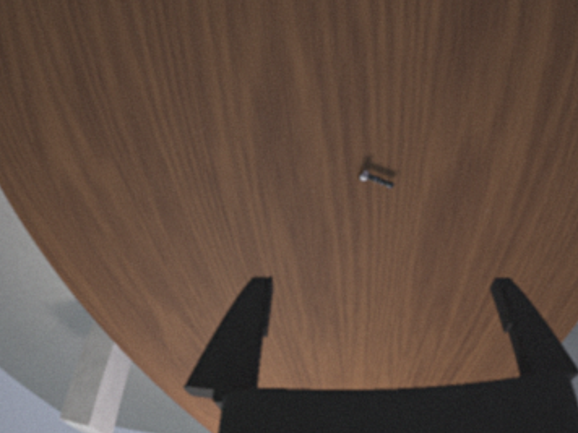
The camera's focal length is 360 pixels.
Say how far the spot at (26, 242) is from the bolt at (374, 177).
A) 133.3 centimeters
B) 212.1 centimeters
B) 212.1 centimeters
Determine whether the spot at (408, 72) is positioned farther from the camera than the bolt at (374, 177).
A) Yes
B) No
B) No
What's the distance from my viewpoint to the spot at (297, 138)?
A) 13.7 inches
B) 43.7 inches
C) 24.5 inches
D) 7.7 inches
D) 7.7 inches
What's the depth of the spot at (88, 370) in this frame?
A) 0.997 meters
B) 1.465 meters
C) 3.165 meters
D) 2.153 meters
B) 1.465 meters
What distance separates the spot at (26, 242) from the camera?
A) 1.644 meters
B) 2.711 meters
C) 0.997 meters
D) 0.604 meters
A) 1.644 meters
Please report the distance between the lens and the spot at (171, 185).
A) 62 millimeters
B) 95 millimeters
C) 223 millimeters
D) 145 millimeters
C) 223 millimeters
